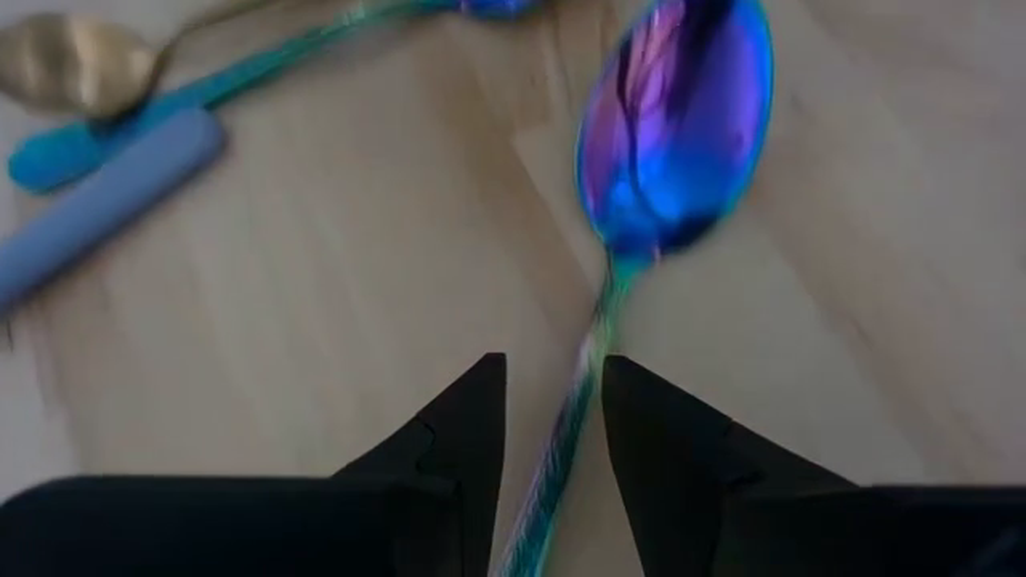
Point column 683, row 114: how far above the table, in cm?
approx. 2.4 cm
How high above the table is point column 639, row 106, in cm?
approx. 2.4 cm
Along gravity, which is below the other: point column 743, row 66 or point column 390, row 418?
point column 390, row 418
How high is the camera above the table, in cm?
approx. 12.7 cm
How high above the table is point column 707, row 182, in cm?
approx. 1.5 cm
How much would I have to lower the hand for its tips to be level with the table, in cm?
approx. 1.6 cm
